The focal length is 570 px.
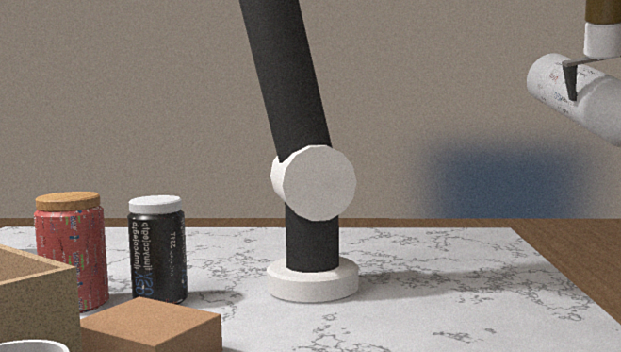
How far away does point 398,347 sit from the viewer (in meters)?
0.607

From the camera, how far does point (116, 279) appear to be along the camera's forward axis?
0.880 meters

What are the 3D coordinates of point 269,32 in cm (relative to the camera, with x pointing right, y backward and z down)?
(-5.1, -72.4, -17.9)

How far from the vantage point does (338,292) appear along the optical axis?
2.476ft

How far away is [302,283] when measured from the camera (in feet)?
2.445

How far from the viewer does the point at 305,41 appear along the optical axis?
2.450ft

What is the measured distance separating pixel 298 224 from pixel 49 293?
342 mm

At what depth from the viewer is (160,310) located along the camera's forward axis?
0.620 meters

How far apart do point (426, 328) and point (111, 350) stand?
1.111 ft

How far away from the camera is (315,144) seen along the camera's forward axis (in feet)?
2.462

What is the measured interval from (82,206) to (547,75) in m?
0.748

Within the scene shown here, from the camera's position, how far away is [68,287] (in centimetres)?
50.6

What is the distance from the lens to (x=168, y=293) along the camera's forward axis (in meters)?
0.743

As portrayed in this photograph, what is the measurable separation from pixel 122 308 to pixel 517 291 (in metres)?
0.513

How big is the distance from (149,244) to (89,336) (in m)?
0.170

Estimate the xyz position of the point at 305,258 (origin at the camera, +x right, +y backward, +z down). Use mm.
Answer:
(-6, -769, 110)

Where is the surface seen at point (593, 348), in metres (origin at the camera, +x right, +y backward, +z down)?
(0.299, -0.589, 0.182)
